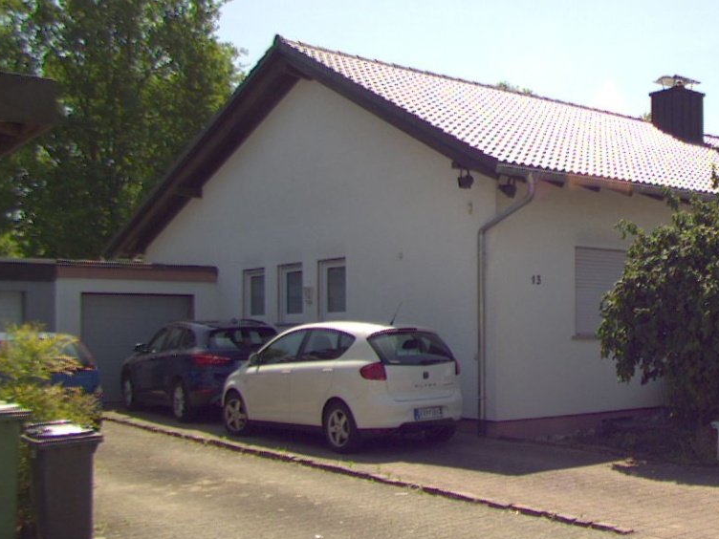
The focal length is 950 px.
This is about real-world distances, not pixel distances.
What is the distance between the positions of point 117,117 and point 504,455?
26407 mm

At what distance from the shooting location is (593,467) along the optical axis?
1012cm

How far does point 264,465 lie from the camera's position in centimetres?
1107

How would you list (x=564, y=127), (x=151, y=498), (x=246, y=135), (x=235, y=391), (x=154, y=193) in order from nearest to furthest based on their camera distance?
(x=151, y=498)
(x=235, y=391)
(x=564, y=127)
(x=246, y=135)
(x=154, y=193)

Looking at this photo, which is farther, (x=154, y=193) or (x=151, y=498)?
(x=154, y=193)

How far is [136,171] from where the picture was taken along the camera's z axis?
121 ft

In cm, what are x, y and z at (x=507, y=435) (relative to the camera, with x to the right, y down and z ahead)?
(201, 218, 1276)

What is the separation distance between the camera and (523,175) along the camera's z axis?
12456mm

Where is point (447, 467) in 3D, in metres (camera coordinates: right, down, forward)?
(0.96, 2.08, 10.30)

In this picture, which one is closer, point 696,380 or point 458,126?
point 696,380

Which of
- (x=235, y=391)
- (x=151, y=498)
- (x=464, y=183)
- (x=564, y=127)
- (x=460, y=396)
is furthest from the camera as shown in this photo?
(x=564, y=127)

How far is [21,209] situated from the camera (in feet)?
110

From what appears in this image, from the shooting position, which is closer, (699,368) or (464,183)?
(699,368)

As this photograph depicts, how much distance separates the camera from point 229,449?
12.6 meters

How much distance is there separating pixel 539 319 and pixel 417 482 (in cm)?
472

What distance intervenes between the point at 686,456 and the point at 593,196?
4921mm

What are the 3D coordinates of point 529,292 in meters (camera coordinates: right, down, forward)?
(2.39, 0.31, 13.25)

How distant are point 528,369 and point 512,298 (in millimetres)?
998

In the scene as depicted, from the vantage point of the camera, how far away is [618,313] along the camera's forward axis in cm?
1085

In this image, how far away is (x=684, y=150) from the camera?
61.2 ft

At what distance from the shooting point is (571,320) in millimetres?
13685

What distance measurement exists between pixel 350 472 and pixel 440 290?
4456 millimetres

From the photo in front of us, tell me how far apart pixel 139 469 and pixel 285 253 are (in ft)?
24.8
